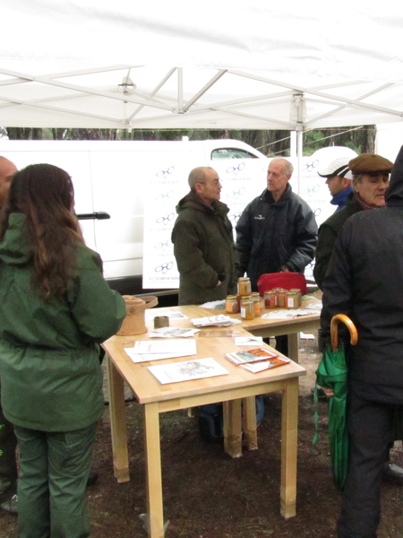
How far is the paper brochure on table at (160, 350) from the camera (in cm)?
269.6
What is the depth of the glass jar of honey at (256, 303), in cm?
330.1
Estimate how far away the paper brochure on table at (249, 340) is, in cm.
285.4
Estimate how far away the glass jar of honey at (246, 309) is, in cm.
318.6
